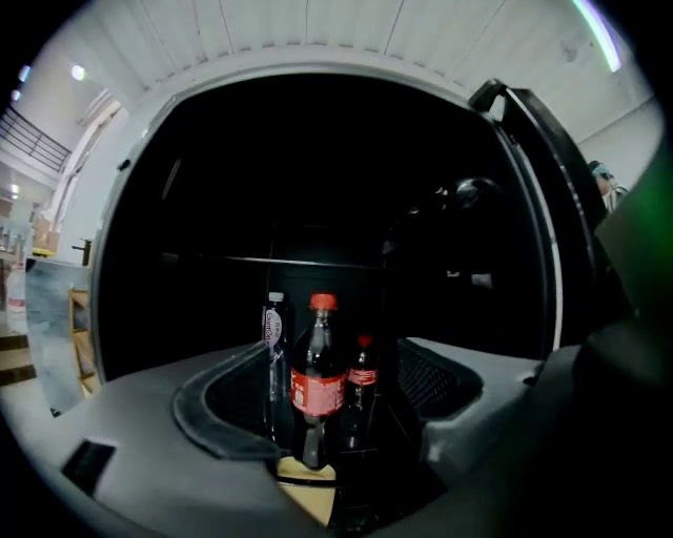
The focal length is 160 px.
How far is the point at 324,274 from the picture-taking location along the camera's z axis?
373mm

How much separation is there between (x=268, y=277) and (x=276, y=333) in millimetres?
128

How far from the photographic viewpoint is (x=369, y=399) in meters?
0.26

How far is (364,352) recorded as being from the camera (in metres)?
0.28

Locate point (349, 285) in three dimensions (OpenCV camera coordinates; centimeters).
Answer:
(3.5, 4.5, 37.3)

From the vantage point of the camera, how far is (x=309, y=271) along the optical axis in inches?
14.58

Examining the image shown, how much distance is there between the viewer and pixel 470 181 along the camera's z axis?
11.1 cm

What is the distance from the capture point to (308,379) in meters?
0.13

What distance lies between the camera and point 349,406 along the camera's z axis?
257 mm

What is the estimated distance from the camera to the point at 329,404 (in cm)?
12.8

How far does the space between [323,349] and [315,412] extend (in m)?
0.07

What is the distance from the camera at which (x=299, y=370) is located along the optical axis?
140mm

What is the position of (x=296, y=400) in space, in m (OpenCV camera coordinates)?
(-0.040, 0.141, 0.134)

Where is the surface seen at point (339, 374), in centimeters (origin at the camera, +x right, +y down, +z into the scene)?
(0.4, 10.9, 14.1)

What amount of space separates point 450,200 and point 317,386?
222 mm
